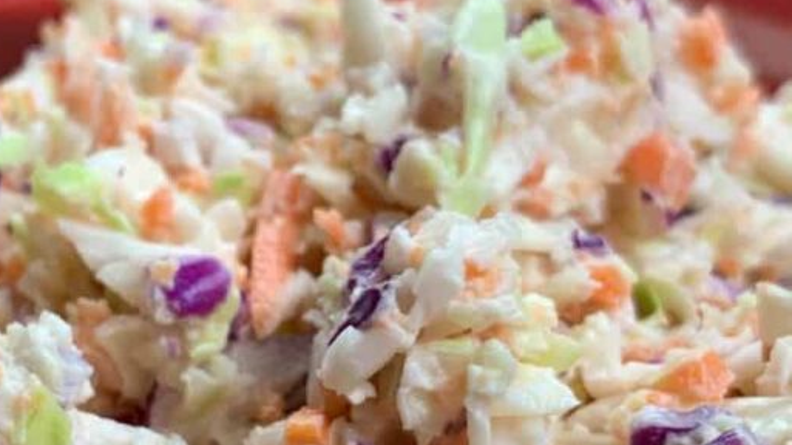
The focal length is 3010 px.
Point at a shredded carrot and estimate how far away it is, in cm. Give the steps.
Position in the image: (274, 249)
Edge pixels: (260, 337), (286, 172)
Span in pixels = sqrt((286 - 260)**2 + (337 - 172)**2) = 167 px
True span ~ 2.0 cm
Distance = focal length * true span / span in pixels = 3010 * 2.0 / 167 = 36.0 cm
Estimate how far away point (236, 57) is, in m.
0.408
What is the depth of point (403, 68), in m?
0.385
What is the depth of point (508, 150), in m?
0.371
